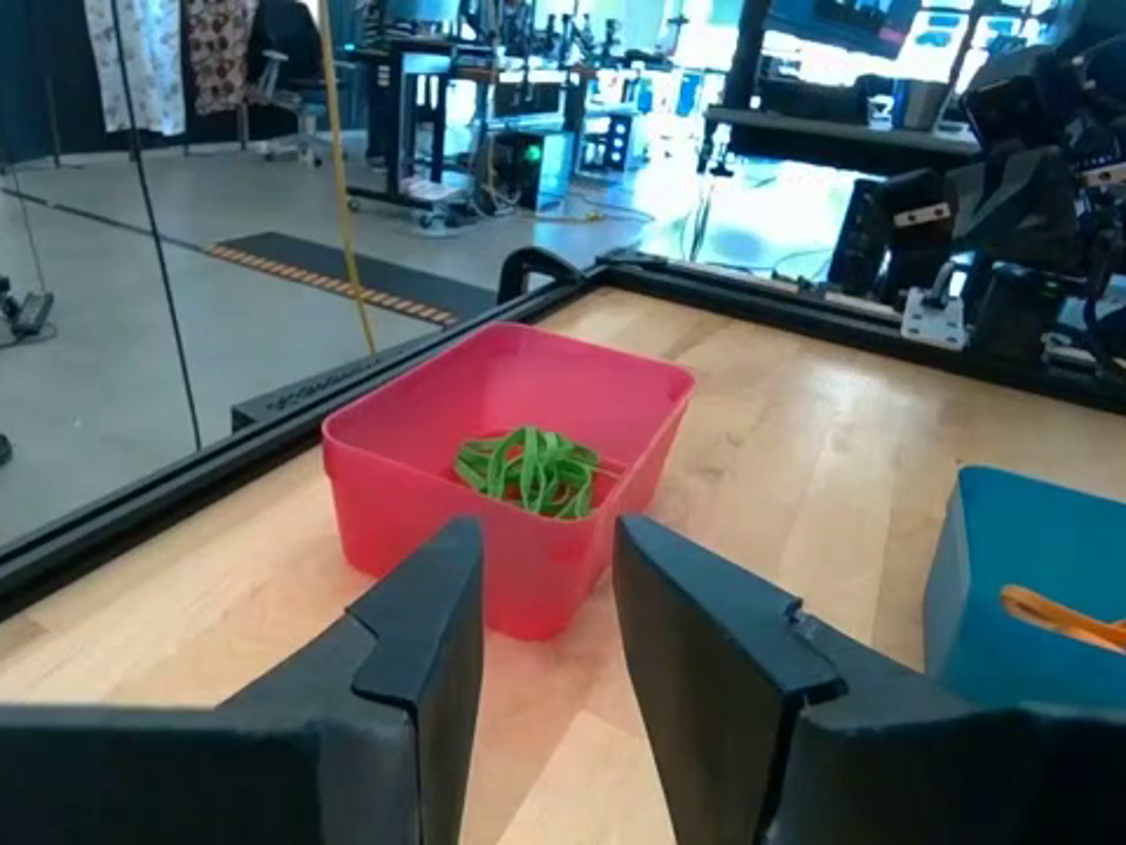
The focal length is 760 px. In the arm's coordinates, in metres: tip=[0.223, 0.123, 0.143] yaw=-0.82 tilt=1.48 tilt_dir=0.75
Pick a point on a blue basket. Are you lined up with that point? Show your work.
Blue basket: at (1124, 562)
Spot straight below the gripper: below the picture
Gap right in the picture ≈ 0.289 m
Gap up in the picture ≈ 0.194 m
Picture right, in the arm's axes = (cos(yaw), sin(yaw)) = (cos(-0.82), sin(-0.82)) = (0.682, -0.731)
Picture up, in the arm's axes = (-sin(yaw), cos(yaw)) = (0.731, 0.682)
Move = gap right × picture right + gap up × picture up = 0.289 × (0.682, -0.731) + 0.194 × (0.731, 0.682) = (0.339, -0.079) m
Goal = tip + move = (0.223, 0.123) + (0.339, -0.079) = (0.562, 0.044) m
Distance to move = √(0.339² + (-0.079)²) = 0.348 m
Lined up (within 0.02 m)? 0.348 ≥ 0.02, so no
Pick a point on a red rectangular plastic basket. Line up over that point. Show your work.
Red rectangular plastic basket: at (519, 376)
Spot straight below the gripper: below the picture
Gap right in the picture ≈ 0.018 m
Gap up in the picture ≈ 0.342 m
Picture right, in the arm's axes = (cos(yaw), sin(yaw)) = (cos(-0.82), sin(-0.82)) = (0.682, -0.731)
Picture up, in the arm's axes = (-sin(yaw), cos(yaw)) = (0.731, 0.682)
Move = gap right × picture right + gap up × picture up = 0.018 × (0.682, -0.731) + 0.342 × (0.731, 0.682) = (0.262, 0.220) m
Goal = tip + move = (0.223, 0.123) + (0.262, 0.220) = (0.485, 0.343) m
Distance to move = √(0.262² + 0.220²) = 0.342 m
Lined up to begin with (within 0.02 m)? 0.342 ≥ 0.02, so no
